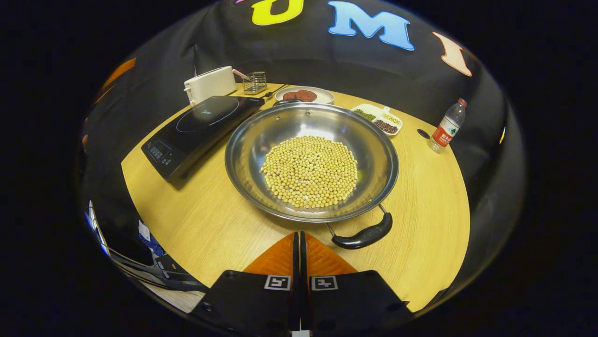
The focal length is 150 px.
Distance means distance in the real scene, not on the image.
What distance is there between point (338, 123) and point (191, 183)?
33.8 cm

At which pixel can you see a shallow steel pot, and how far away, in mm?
(312,159), 273 mm

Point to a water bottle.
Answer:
[448,130]

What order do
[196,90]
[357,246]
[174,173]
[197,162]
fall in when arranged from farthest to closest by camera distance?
1. [196,90]
2. [197,162]
3. [174,173]
4. [357,246]

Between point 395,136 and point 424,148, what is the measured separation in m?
0.11

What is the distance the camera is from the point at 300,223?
21.1 centimetres

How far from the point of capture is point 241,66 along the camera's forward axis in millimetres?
603

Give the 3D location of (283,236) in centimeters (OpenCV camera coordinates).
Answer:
(-2.3, 10.5, 19.8)

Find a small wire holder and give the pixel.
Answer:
[254, 82]

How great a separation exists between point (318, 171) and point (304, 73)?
2.040 feet

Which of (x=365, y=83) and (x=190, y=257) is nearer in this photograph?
(x=190, y=257)

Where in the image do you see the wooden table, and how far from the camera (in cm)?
(215, 224), 20.0 cm

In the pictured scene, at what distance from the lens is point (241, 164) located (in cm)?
22.0

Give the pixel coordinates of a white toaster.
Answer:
[210,83]

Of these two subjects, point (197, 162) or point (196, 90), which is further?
point (196, 90)

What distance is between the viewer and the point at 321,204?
0.22 meters

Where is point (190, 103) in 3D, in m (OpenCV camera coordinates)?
(-0.469, -0.331, 0.455)

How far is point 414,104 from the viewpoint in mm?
448

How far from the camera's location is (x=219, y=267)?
15.4cm

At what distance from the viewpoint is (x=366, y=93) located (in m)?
0.53

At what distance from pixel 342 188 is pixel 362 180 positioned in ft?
0.12

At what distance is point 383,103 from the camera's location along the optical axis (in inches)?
20.78

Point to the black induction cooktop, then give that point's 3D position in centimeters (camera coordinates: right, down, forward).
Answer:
(198, 126), at (-24.9, -12.6, 29.4)
